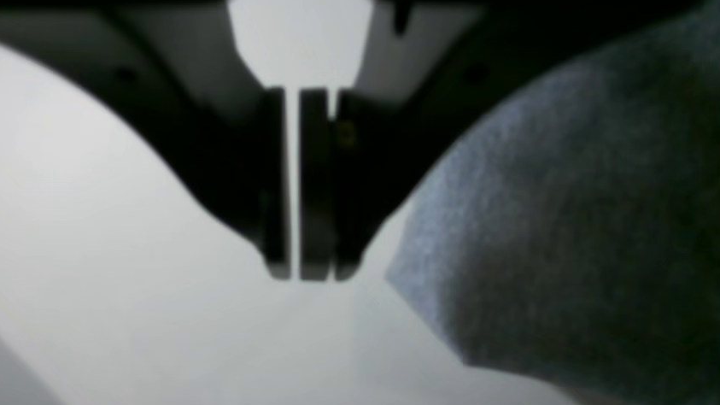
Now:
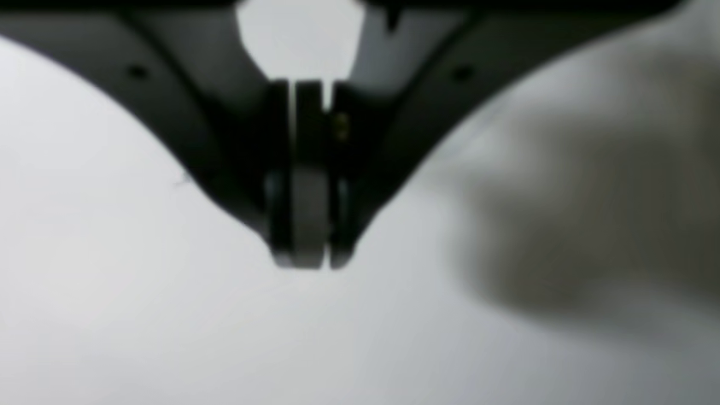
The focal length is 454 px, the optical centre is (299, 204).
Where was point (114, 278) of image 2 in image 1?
out of view
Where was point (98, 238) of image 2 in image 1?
out of view
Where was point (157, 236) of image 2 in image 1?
out of view
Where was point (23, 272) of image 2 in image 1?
out of view
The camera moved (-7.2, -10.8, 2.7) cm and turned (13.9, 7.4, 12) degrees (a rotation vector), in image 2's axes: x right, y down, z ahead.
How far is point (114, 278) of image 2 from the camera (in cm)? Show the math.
In image 1: out of view, so can't triangulate
Depth ≈ 20.2 cm
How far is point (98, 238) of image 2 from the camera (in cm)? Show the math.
In image 1: out of view, so can't triangulate
Depth ≈ 20.0 cm
